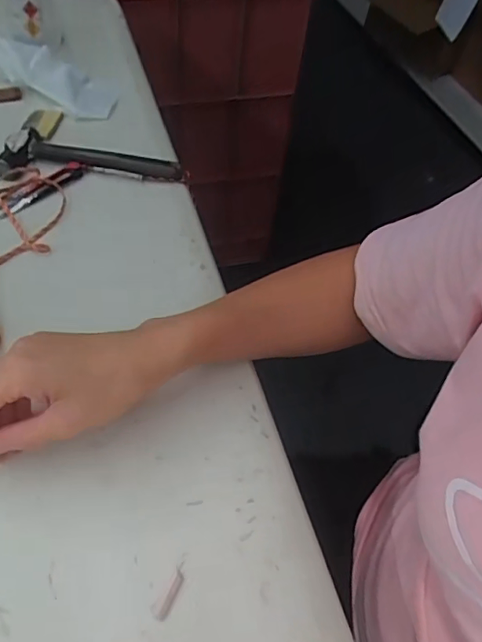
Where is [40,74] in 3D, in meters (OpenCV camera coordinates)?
(-0.245, -0.300, 0.643)

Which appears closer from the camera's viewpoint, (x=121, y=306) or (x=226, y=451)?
(x=226, y=451)

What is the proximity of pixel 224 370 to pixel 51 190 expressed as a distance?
28.8cm

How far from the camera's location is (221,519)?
1.119 feet

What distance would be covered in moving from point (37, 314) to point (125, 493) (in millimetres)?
207

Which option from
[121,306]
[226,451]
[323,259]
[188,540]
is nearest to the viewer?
[188,540]

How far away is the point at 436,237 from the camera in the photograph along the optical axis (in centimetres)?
34.0

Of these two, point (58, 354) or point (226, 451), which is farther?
point (226, 451)

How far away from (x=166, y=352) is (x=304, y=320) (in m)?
0.115

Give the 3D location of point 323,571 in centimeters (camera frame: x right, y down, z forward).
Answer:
(5.2, 15.9, 32.2)

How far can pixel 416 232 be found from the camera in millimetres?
368

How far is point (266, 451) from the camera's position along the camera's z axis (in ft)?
1.219

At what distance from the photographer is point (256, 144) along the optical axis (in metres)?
1.317

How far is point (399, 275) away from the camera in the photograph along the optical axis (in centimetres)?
36.4

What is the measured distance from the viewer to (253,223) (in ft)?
4.912

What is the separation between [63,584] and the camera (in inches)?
12.24

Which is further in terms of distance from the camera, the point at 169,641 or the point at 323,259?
the point at 323,259

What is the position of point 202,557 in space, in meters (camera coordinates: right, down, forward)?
(-0.025, 0.153, 0.326)

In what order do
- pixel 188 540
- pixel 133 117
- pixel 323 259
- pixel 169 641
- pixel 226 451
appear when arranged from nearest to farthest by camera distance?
1. pixel 169 641
2. pixel 188 540
3. pixel 226 451
4. pixel 323 259
5. pixel 133 117

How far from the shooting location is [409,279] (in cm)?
35.4

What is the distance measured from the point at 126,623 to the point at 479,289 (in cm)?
27.8

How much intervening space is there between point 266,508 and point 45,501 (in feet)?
0.487

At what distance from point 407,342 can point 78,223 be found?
0.327 m
